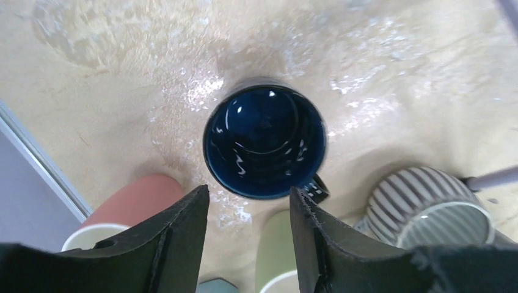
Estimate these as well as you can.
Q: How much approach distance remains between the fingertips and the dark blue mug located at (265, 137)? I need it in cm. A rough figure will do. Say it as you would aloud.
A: Ten centimetres
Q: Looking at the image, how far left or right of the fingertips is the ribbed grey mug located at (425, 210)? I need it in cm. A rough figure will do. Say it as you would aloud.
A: Fifteen centimetres right
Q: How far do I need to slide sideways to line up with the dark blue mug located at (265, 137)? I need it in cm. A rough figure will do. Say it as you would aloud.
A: One centimetre right
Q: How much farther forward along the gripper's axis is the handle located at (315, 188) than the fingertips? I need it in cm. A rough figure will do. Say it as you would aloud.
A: Four centimetres
